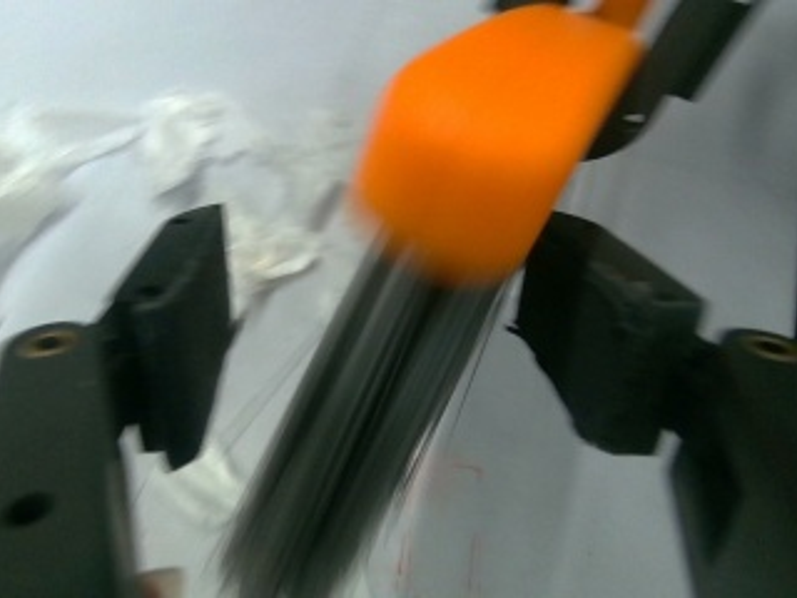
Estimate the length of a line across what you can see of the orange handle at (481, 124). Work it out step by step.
Actual size ≈ 2.9 cm
Opposite edges: (398, 76), (568, 175)
Apparent size = √((568 − 398)² + (175 − 76)²) = 197 px
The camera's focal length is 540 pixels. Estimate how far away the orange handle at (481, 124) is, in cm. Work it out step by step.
Distance = focal length × actual size / apparent size = 540 × 2.9 / 197 = 7.9 cm
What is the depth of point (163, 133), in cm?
23.4
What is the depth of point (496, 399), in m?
0.190
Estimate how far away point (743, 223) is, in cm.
20.9
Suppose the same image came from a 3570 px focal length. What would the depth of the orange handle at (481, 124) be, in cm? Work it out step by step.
Distance = focal length × actual size / apparent size = 3570 × 2.9 / 197 = 52.6 cm
